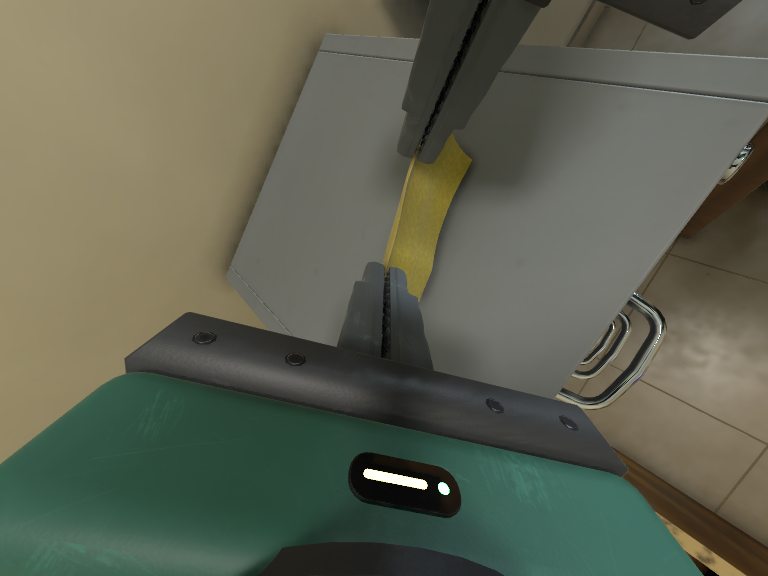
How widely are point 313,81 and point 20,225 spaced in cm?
34.4

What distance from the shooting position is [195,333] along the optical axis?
0.065 metres

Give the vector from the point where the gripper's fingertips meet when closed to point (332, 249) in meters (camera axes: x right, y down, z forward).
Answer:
(-0.056, -0.038, 0.129)

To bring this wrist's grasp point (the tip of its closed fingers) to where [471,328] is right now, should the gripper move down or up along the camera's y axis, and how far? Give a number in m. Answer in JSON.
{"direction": "down", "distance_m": 0.036}

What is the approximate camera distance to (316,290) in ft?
1.056

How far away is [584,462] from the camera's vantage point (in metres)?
0.064

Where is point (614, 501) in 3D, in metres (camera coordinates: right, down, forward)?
(0.045, 0.041, 0.055)

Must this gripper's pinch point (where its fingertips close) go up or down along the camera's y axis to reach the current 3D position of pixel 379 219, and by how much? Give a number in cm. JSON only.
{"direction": "up", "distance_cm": 6.4}

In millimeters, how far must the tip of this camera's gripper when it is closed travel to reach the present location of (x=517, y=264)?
102

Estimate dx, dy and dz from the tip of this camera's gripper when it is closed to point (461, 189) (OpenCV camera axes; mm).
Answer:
(66, -78, 53)

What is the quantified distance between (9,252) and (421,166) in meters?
0.407

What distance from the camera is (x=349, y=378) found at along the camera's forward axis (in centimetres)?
6.6

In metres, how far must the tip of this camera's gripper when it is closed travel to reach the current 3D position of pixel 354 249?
0.121

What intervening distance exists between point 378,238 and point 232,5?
29.5cm

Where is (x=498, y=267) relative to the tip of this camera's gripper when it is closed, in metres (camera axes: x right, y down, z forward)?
(0.088, -0.011, 0.030)

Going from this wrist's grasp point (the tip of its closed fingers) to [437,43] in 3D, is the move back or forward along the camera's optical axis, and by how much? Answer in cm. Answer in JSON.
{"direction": "back", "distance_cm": 7.9}

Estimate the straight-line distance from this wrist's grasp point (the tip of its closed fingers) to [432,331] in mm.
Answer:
79

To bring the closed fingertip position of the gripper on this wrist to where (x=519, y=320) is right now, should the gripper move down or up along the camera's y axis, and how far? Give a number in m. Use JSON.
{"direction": "down", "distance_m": 0.027}

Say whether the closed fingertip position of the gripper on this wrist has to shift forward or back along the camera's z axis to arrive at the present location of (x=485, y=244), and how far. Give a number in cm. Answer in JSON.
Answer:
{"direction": "forward", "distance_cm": 3.7}

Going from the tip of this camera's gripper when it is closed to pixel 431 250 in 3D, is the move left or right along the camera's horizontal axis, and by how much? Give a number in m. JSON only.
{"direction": "right", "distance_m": 0.040}
